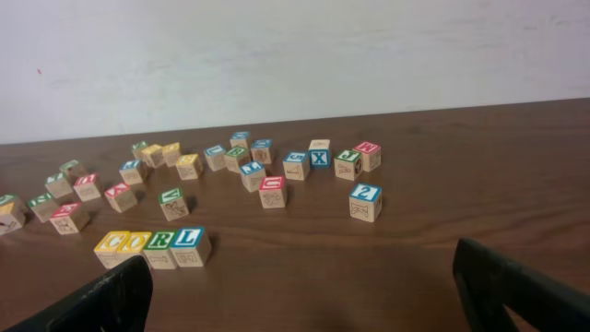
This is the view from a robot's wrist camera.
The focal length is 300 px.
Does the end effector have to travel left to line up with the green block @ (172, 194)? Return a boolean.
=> true
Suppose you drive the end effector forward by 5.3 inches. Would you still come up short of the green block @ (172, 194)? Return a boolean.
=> true
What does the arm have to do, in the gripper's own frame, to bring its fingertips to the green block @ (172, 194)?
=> left 6.4 inches, down 5.1 inches and forward 10.8 inches
